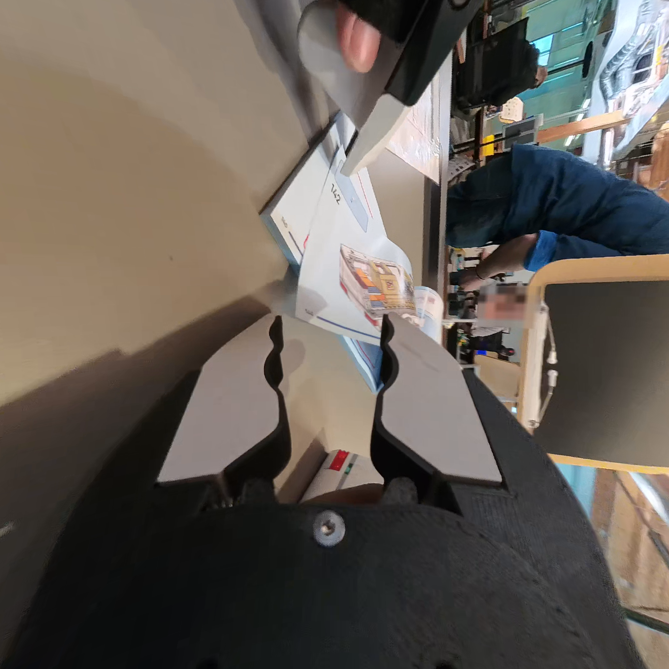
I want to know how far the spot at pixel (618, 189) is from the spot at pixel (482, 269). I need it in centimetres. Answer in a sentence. That's roughly 43.8 centimeters.
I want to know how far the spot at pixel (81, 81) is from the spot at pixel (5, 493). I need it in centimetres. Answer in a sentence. That's roughly 10.9 centimeters.
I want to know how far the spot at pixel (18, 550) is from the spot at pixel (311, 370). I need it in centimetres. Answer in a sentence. That's roughly 13.1 centimeters.
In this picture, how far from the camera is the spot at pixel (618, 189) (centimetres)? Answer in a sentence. The camera is 89.8 centimeters from the spot at pixel (618, 189).
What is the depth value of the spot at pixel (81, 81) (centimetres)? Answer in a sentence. The camera is 7.7 centimeters from the spot at pixel (81, 81).
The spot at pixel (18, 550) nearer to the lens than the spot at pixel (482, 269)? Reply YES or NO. YES
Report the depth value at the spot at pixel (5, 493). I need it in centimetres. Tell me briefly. Somewhere near 6.8 centimeters.
